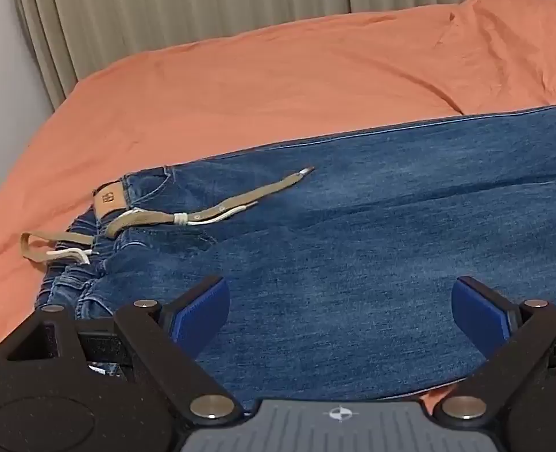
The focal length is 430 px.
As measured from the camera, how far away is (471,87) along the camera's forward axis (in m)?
0.685

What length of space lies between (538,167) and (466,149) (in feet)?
0.351

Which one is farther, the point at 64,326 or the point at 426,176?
the point at 426,176

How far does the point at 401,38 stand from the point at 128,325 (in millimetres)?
971

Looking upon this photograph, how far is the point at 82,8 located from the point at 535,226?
1.636 metres

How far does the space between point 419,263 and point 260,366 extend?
0.178m

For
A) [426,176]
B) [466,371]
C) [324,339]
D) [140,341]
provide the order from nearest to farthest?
[140,341] → [466,371] → [324,339] → [426,176]

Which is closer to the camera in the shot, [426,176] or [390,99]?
[426,176]

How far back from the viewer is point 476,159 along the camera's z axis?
53.4 centimetres

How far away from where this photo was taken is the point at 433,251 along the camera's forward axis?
404mm

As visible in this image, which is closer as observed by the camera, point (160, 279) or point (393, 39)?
point (160, 279)

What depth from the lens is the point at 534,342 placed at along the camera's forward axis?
7.2 centimetres

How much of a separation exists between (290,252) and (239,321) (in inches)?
3.30

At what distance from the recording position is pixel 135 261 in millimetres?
411

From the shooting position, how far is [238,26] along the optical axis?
1527 millimetres

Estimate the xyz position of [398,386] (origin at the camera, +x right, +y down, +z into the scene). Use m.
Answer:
(0.089, 0.126, 0.307)

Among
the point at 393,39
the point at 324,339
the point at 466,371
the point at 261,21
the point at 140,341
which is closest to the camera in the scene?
the point at 140,341

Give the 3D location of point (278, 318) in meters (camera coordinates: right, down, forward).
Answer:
(-0.001, 0.081, 0.374)

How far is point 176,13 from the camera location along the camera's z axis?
1.462 m

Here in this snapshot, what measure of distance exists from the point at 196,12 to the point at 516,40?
116.7cm

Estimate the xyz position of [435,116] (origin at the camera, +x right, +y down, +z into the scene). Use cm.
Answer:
(24.8, -17.2, 63.6)

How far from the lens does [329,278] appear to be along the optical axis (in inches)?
15.36

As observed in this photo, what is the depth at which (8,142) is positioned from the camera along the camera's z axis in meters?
1.290
